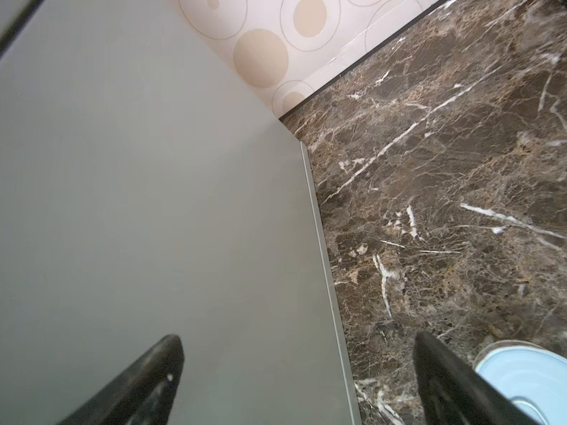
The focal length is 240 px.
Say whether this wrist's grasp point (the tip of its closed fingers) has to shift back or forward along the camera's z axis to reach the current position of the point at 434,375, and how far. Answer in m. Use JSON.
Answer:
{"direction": "back", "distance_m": 0.018}

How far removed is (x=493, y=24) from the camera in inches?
11.83

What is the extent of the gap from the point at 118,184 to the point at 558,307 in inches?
14.06

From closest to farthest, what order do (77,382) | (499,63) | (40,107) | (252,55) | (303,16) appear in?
(77,382) → (40,107) → (499,63) → (303,16) → (252,55)

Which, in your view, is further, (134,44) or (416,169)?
(416,169)

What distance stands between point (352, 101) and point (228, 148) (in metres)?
0.264

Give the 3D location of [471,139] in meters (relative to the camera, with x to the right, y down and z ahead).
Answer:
(0.229, -0.083, 0.275)

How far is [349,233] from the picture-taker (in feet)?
1.106

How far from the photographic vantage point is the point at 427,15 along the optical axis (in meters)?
0.369

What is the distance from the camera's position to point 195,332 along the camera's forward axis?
165 mm

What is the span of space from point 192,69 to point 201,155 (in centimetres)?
9.9

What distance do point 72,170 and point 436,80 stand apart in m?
0.415

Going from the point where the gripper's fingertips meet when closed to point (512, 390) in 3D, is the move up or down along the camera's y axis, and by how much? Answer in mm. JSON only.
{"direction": "down", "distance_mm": 66}

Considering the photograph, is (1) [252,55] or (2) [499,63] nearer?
(2) [499,63]

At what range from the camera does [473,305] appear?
0.750 ft

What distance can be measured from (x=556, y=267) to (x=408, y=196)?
147 millimetres

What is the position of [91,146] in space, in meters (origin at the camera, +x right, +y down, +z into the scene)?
(-0.116, -0.037, 0.151)

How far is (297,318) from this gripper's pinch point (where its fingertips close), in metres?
0.168

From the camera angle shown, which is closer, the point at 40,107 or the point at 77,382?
the point at 77,382

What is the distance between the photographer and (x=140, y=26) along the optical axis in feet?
0.704

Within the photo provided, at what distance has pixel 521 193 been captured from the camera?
9.07 inches

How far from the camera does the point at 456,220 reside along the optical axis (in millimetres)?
260

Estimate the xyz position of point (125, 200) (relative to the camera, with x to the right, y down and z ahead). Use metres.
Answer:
(-0.100, -0.007, 0.157)

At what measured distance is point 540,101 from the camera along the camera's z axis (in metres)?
0.243

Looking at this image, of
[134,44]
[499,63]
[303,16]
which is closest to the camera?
[134,44]

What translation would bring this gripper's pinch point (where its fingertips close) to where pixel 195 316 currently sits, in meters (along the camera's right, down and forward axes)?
(-0.065, 0.017, 0.074)

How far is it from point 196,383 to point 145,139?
6.36 inches
